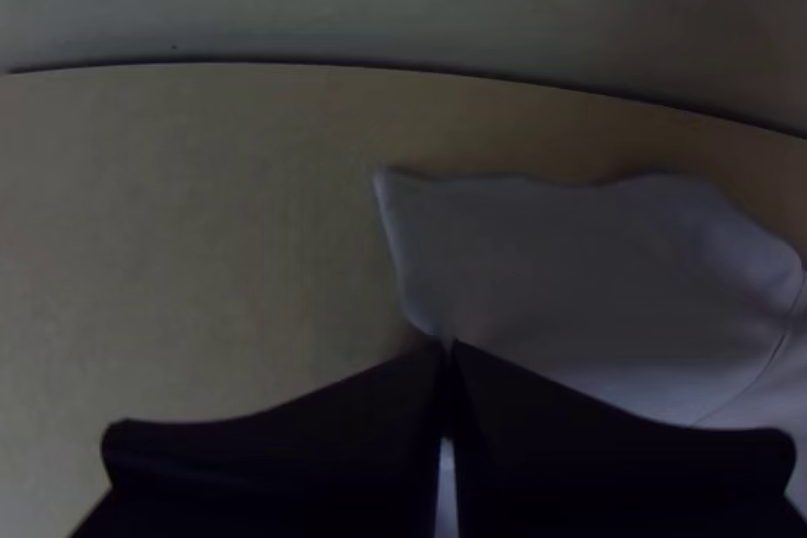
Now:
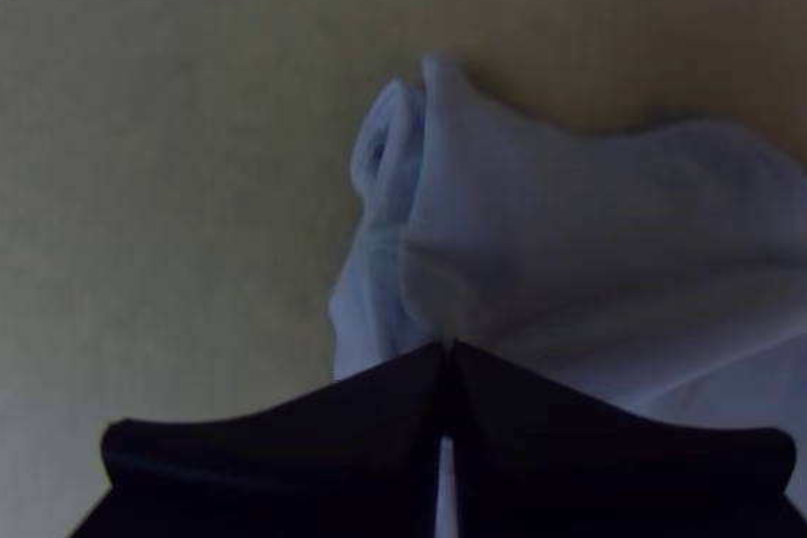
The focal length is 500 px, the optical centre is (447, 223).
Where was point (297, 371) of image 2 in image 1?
out of view
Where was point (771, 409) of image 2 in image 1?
out of view
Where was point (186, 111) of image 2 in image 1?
hidden
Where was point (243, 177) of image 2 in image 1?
out of view
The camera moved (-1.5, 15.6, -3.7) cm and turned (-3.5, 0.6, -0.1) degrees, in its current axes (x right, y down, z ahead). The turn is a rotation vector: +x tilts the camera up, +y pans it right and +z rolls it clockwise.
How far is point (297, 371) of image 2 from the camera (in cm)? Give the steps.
Same point in image 1: out of view, so can't triangulate
Depth by eye ~ 16.7 cm
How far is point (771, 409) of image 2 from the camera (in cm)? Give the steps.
Same point in image 1: out of view, so can't triangulate
Depth by eye ~ 18.4 cm
